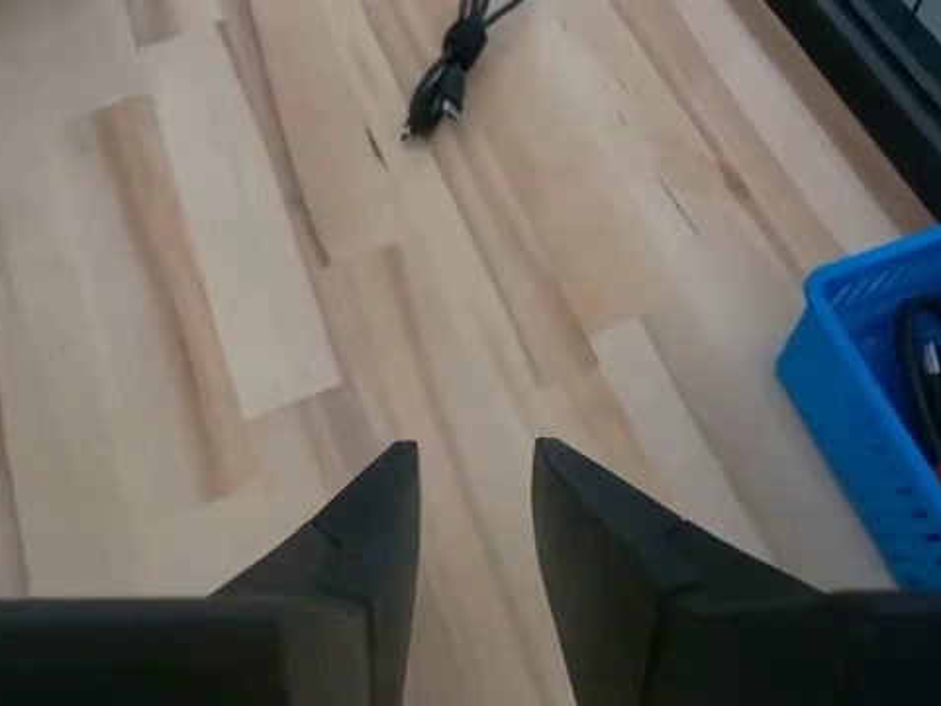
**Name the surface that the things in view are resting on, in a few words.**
Light wooden surface with visible planks

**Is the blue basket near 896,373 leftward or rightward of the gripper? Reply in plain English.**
right

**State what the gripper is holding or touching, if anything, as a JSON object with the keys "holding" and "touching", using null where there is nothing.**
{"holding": null, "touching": null}

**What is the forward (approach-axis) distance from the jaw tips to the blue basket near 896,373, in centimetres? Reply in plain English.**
About 11.8cm along the axis.

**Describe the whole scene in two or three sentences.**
A dark two-fingered gripper reaches in from the bottom of the view over a light wooden surface. A bundled black cable lies near the top, and a blue plastic basket with dark items inside sits at the right edge. A black bar or frame crosses the top right corner.

